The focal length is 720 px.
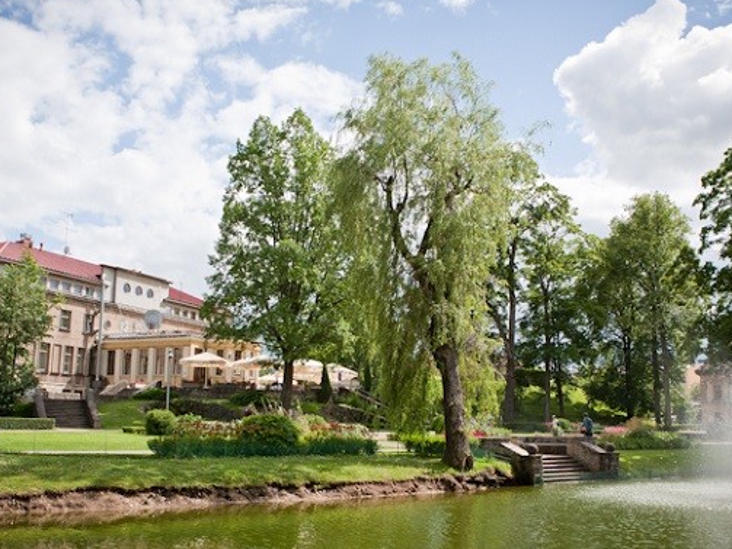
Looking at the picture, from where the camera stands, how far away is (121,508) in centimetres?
1589

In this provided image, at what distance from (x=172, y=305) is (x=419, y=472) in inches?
1739

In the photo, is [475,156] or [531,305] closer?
[475,156]

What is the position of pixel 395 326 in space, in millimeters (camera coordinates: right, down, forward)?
(932, 1686, 23087)

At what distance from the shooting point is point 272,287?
34063mm

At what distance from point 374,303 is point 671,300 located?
29935mm

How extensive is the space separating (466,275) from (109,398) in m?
31.8

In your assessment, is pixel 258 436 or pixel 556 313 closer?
pixel 258 436

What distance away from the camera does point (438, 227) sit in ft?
73.9

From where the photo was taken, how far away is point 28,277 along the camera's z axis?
4065 cm

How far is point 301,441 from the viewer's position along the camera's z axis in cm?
2349

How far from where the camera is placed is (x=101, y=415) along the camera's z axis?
39171 millimetres

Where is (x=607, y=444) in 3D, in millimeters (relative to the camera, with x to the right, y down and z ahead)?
(9455, 6668, 28146)

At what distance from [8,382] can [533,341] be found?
32.1 m

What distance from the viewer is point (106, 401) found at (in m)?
45.1

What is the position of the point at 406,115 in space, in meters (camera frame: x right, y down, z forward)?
(1.30, -5.06, 23.00)

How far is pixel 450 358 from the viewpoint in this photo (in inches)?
921

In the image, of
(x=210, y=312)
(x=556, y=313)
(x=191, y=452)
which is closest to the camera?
(x=191, y=452)

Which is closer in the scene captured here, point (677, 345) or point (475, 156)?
point (475, 156)

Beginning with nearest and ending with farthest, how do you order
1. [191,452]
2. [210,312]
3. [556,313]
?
[191,452] → [210,312] → [556,313]

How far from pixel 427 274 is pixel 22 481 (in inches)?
499

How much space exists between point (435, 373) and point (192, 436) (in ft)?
26.4

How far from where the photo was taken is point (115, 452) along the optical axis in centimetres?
2257
